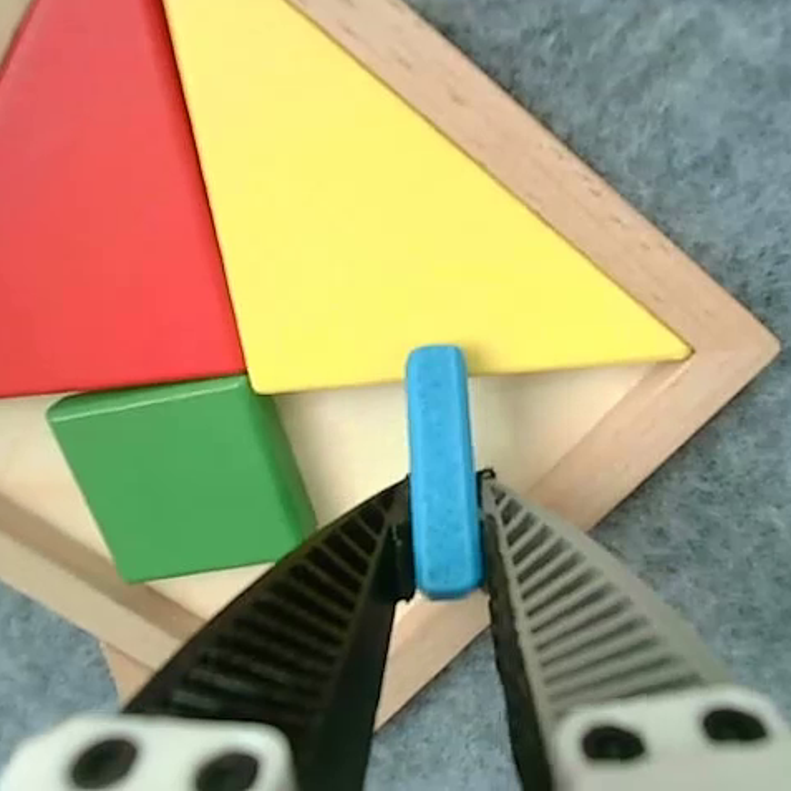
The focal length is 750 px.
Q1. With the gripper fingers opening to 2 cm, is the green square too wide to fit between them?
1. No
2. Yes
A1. 2.

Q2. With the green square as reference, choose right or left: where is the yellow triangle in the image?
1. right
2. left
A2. 1.

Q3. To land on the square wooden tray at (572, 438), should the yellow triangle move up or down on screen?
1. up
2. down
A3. 2.

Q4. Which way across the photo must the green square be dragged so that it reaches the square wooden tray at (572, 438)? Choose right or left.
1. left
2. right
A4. 2.

